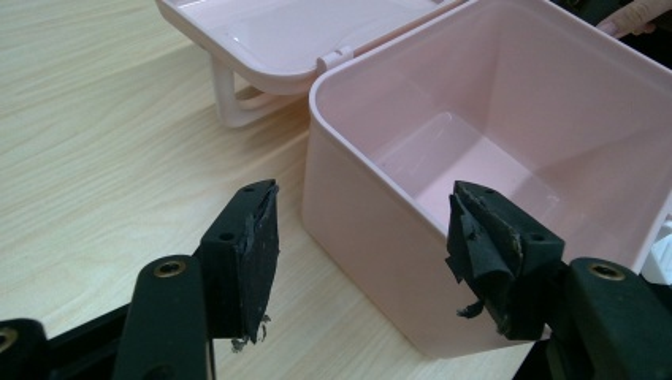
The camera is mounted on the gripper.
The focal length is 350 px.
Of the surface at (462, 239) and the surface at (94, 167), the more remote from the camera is the surface at (94, 167).
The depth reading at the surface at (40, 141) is 268 millimeters.
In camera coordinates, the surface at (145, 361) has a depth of 49 millimeters.
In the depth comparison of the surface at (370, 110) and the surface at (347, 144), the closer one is the surface at (347, 144).
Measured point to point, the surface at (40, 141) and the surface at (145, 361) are 307 millimeters apart.
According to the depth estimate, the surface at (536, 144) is 307 millimeters from the camera.
